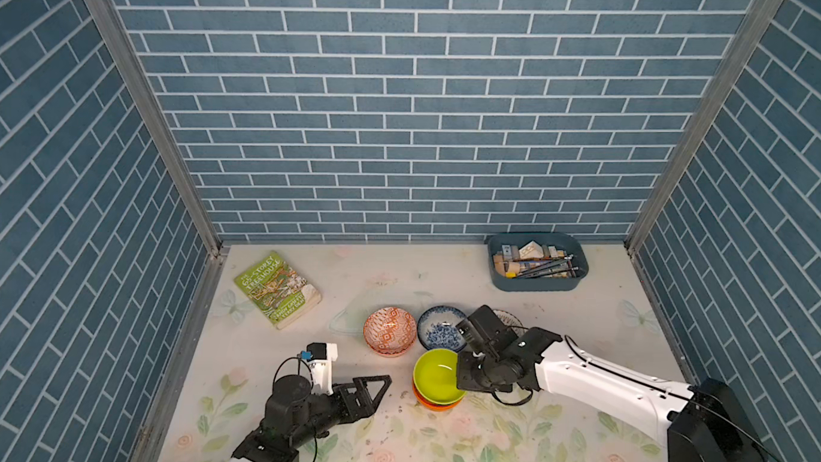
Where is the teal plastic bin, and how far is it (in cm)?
(517, 262), 114.8 cm
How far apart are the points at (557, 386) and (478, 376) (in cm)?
19.5
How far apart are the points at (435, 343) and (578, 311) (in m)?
0.382
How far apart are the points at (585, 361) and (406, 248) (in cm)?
73.4
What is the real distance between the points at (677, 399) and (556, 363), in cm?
14.4
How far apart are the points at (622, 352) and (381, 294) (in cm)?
58.9
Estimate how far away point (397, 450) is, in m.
0.869
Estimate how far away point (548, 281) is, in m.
1.134
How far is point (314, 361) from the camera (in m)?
0.754
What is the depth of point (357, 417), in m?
0.729
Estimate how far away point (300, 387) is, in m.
0.661
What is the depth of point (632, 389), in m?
0.508
